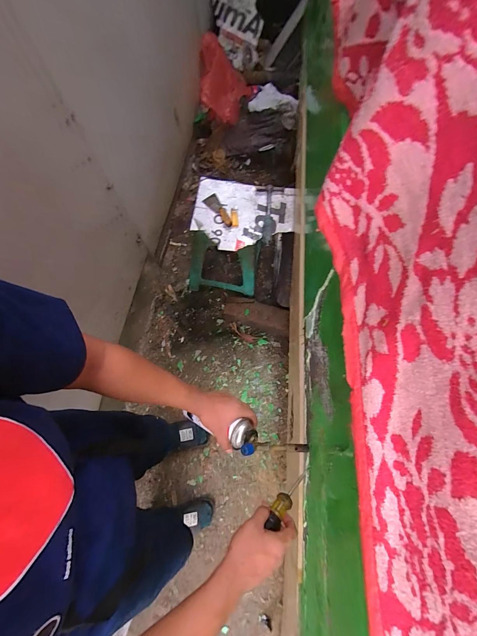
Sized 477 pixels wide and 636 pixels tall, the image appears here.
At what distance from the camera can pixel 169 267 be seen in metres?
1.41

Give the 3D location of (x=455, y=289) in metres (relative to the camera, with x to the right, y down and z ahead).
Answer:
(0.168, -0.022, 0.217)

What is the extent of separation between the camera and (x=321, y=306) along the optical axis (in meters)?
0.54

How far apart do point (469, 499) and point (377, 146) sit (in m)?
0.31

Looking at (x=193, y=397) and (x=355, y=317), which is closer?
(x=355, y=317)

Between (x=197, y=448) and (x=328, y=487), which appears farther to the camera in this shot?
(x=197, y=448)

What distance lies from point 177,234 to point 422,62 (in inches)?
51.52

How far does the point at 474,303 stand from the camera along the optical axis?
0.653ft

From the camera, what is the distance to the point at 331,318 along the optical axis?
1.642 feet

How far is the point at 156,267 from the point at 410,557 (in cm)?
135.1

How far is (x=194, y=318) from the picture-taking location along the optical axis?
137.0cm

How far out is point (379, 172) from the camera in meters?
0.29

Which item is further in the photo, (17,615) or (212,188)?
(212,188)

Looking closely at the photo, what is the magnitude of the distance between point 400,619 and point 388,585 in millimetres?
21

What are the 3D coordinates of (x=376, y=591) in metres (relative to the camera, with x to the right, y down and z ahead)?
(0.131, 0.261, 0.266)

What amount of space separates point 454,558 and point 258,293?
126.9 centimetres

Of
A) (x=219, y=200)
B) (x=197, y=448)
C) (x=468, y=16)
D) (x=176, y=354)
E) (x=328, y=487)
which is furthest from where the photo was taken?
(x=176, y=354)

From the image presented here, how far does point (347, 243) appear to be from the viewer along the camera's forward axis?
0.36 meters

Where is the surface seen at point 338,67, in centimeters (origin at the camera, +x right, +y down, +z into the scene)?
(16.9, -42.3, 47.2)

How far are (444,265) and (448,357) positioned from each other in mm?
74

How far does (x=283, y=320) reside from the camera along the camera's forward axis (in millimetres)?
1274

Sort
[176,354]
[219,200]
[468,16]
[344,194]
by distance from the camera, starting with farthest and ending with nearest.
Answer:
1. [176,354]
2. [219,200]
3. [344,194]
4. [468,16]

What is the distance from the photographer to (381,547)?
0.887 feet
